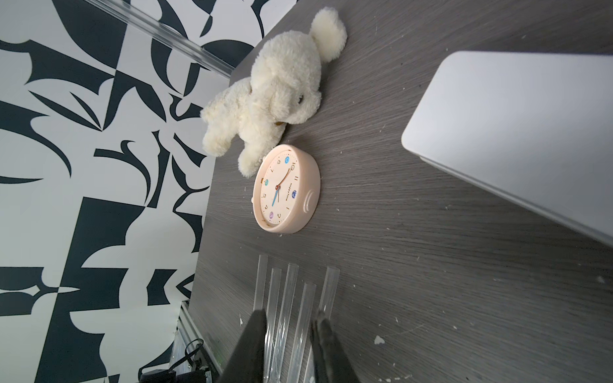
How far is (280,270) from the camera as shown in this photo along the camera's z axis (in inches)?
13.36

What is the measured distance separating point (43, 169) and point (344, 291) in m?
0.70

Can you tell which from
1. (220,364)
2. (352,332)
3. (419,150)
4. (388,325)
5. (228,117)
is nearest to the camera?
(419,150)

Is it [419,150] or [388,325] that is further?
[388,325]

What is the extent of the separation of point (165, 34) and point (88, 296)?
69.2cm

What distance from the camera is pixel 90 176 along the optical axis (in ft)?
1.74

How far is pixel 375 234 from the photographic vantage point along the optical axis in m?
0.24

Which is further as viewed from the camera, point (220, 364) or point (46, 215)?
point (46, 215)

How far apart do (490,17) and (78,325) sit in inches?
35.26

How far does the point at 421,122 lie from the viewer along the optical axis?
0.538 ft

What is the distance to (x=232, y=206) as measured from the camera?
52.0 centimetres

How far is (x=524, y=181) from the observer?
12.2 cm

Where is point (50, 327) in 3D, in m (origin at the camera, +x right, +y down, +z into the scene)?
(-0.592, 0.294, 0.481)

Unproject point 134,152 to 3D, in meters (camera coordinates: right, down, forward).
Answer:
(-0.471, -0.099, 0.588)

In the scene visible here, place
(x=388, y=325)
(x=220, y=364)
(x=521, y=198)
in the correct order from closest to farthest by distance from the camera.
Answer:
(x=521, y=198) < (x=388, y=325) < (x=220, y=364)

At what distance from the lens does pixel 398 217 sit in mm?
224

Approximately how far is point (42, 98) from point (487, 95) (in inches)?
31.46

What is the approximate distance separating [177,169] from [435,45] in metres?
0.67

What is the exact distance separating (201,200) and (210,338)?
0.37 m

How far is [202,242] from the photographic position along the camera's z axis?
2.089 feet

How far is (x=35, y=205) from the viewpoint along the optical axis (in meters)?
0.47

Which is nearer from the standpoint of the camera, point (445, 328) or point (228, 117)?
point (445, 328)

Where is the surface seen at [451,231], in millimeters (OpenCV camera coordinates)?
(119, 31, 189)
